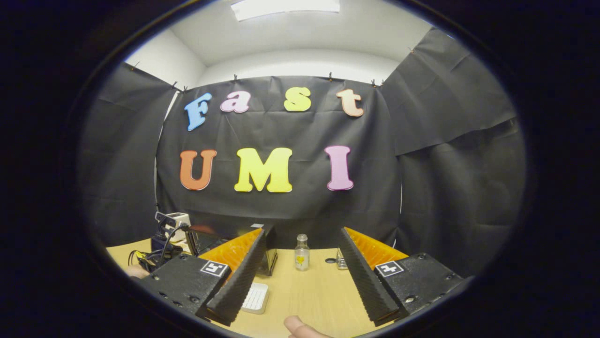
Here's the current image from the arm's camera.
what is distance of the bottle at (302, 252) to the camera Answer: Close to 51.3 cm.
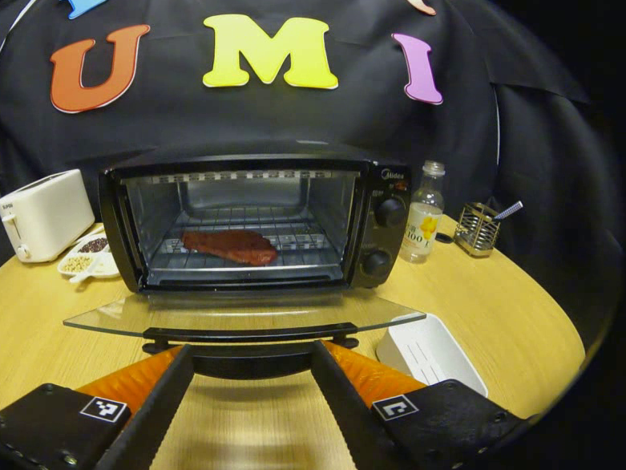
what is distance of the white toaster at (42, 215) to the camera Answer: Close to 25.0 cm.
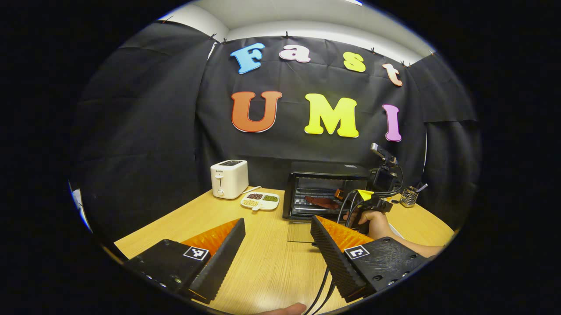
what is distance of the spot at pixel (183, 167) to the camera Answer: Close to 66.6 cm.
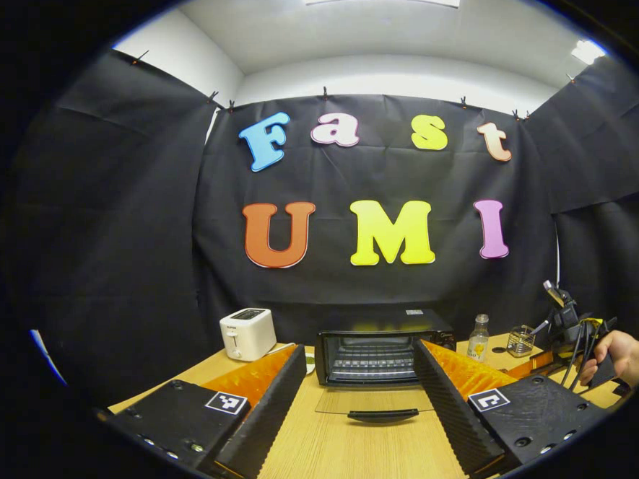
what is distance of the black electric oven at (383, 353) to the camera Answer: Close to 58.6 cm.
